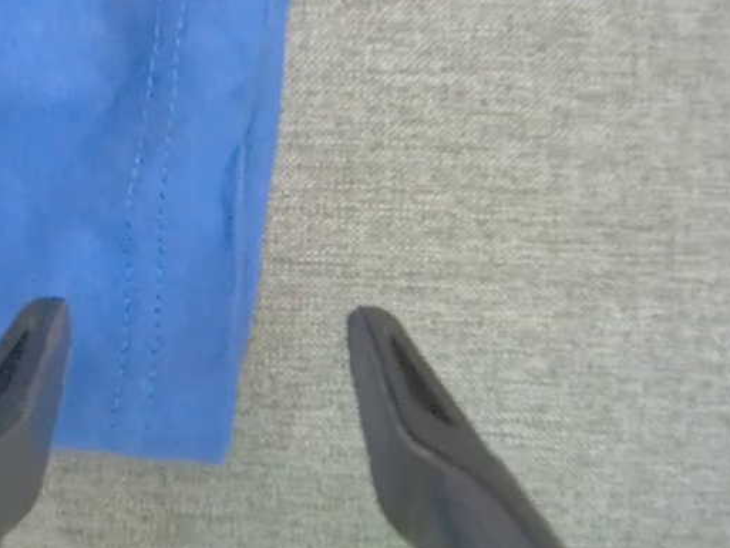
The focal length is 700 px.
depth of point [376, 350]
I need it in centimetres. 9.8 cm
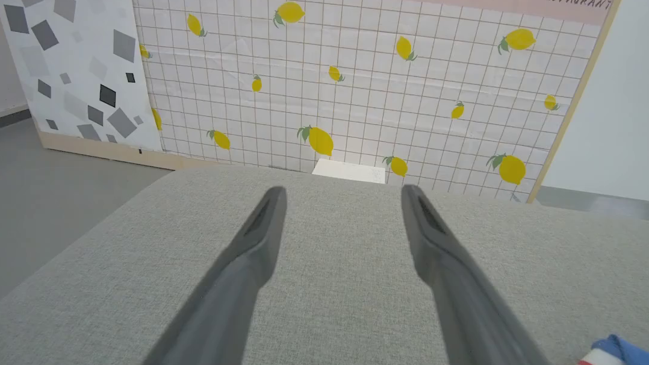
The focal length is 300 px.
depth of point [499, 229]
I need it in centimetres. 33.7 cm
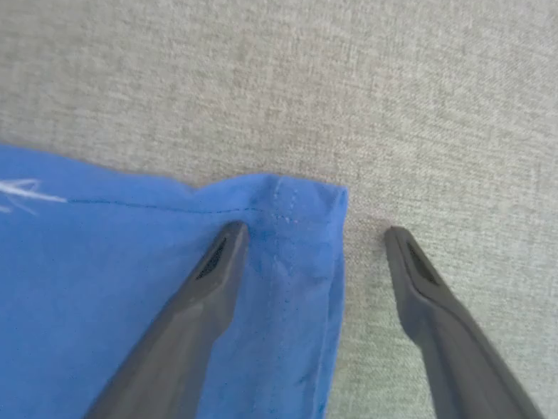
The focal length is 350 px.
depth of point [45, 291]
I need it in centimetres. 9.3 cm
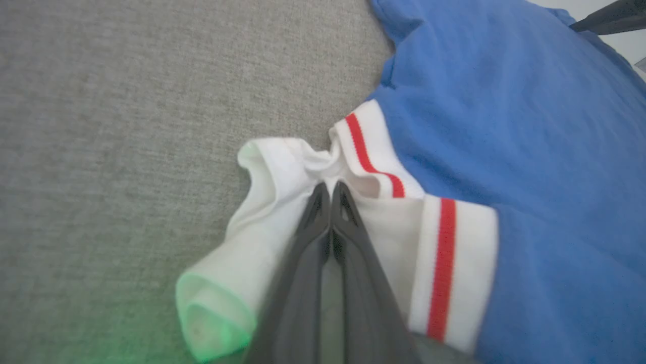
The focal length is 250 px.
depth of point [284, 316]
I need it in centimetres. 5.5 cm
